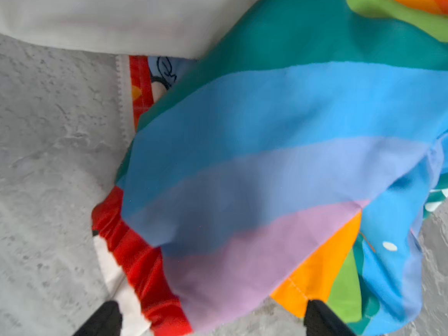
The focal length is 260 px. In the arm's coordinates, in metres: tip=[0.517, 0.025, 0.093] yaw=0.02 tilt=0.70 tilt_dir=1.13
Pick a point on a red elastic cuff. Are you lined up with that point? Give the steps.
Red elastic cuff: at (145, 273)
Where the gripper would land if lowered straight down: (200, 306)
Offset right in the picture ≈ -0.020 m
Offset up in the picture ≈ 0.010 m
Picture right, in the arm's axes = (cos(yaw), sin(yaw)) = (cos(0.02), sin(0.02)) = (1.000, 0.020)
Picture up, in the arm's axes = (-sin(yaw), cos(yaw)) = (-0.020, 1.000)
Move = offset right × picture right + offset up × picture up = -0.020 × (1.000, 0.020) + 0.010 × (-0.020, 1.000) = (-0.020, 0.010) m
New position = tip + move = (0.517, 0.025) + (-0.020, 0.010) = (0.497, 0.035) m
Length of the move = √((-0.020)² + 0.010²) = 0.022 m
Lined up (within 0.02 m)? 0.022 ≥ 0.02, so no
